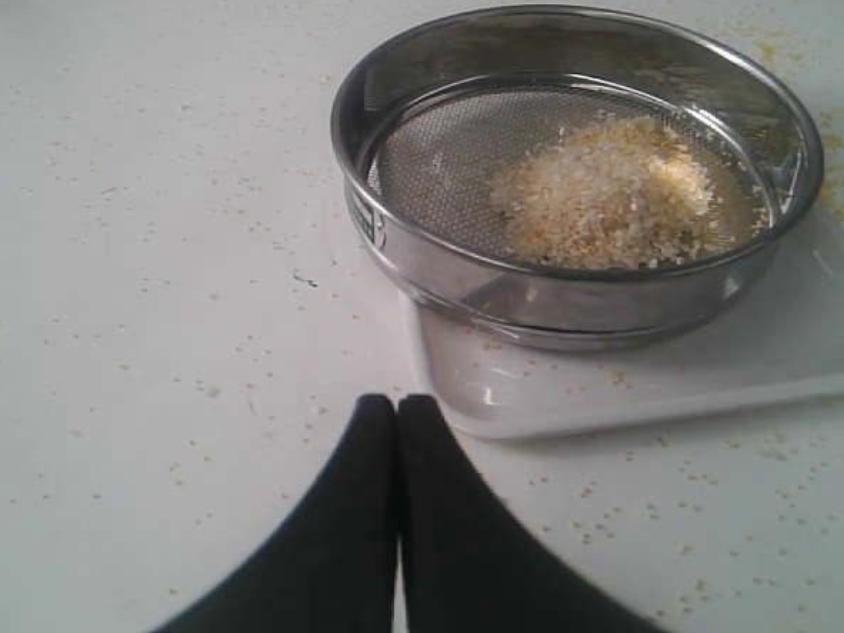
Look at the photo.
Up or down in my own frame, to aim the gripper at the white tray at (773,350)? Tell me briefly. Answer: The gripper should go down.
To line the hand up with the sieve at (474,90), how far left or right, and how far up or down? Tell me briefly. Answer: Just 49 millimetres to the right and 21 millimetres up.
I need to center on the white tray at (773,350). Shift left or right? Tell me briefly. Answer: Looks like right.
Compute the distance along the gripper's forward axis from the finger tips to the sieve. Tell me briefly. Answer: Looks like 305 millimetres.
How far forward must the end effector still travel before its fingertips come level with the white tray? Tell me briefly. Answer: About 152 millimetres along the axis.
